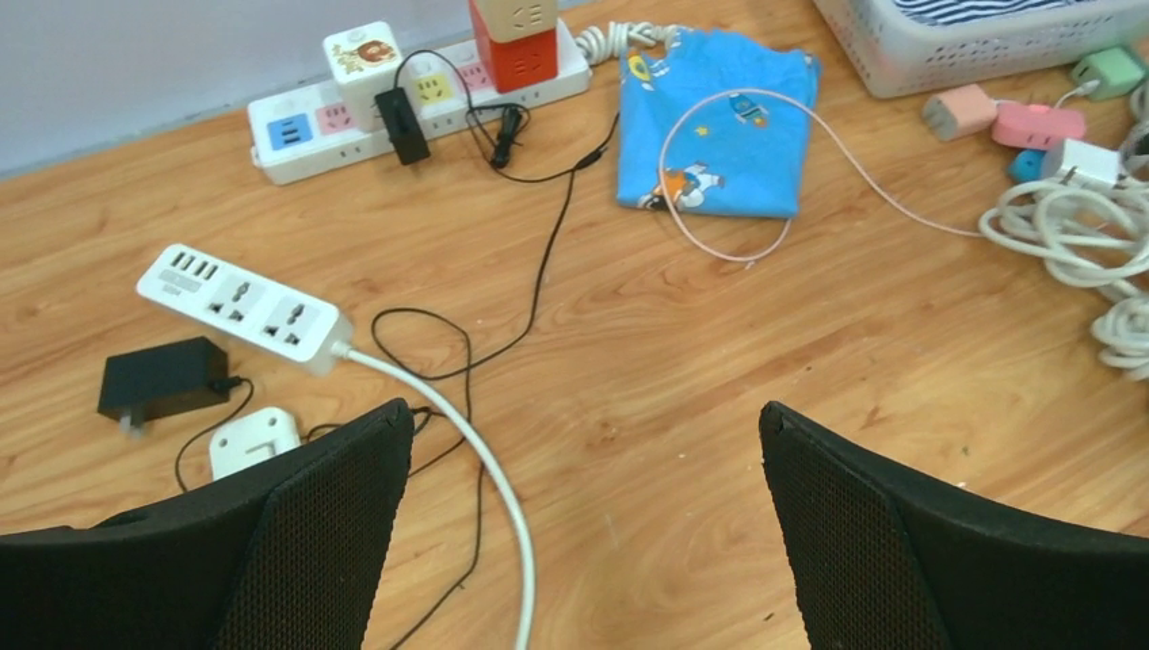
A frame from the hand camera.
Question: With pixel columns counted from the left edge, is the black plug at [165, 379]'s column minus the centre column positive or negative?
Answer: Negative

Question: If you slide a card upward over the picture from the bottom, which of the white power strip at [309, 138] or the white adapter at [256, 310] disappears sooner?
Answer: The white adapter

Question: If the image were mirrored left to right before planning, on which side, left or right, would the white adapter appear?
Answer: Right

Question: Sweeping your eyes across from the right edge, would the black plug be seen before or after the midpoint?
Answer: After

